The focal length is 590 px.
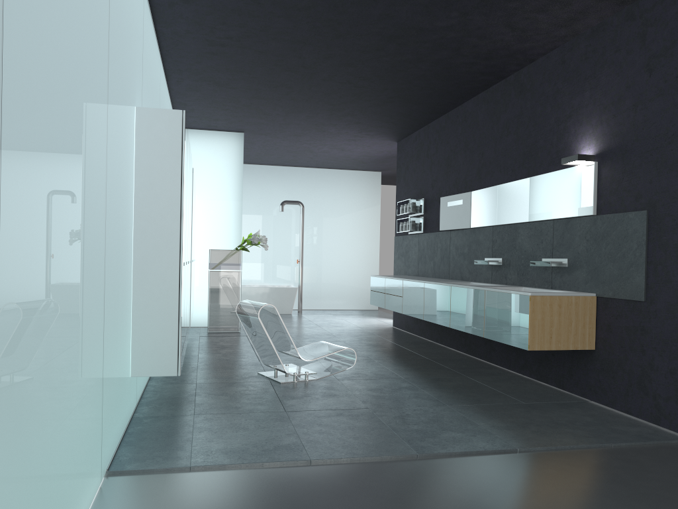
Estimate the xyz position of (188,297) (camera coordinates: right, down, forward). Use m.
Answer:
(-1.75, 0.35, 6.81)

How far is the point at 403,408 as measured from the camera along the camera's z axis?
5427 mm

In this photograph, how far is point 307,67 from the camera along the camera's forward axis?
24.4 ft

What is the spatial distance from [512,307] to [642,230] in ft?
4.60

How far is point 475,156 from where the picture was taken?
8.52 m

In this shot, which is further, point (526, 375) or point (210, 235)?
point (210, 235)

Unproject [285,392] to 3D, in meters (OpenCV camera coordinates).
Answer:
(-0.54, 1.27, 5.96)

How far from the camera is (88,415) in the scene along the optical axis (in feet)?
10.1

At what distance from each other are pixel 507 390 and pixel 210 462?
11.7ft

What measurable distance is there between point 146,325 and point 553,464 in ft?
10.8

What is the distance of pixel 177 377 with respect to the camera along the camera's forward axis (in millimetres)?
6584

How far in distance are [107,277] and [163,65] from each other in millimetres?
4768

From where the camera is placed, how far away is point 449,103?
9.00 m

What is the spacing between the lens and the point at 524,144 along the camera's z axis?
7.23m

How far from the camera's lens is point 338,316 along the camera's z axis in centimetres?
1407

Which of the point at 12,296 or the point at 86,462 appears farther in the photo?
the point at 86,462

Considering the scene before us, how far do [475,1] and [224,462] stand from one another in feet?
14.9

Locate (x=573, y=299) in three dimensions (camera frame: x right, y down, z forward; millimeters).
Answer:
(2296, 319, 5758)

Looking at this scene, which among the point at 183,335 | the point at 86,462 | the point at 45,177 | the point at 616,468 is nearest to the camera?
the point at 45,177

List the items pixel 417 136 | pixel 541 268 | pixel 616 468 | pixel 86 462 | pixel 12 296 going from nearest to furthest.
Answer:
pixel 12 296
pixel 86 462
pixel 616 468
pixel 541 268
pixel 417 136

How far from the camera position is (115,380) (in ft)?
13.2

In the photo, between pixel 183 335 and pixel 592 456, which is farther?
pixel 183 335

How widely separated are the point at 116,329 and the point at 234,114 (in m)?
6.73
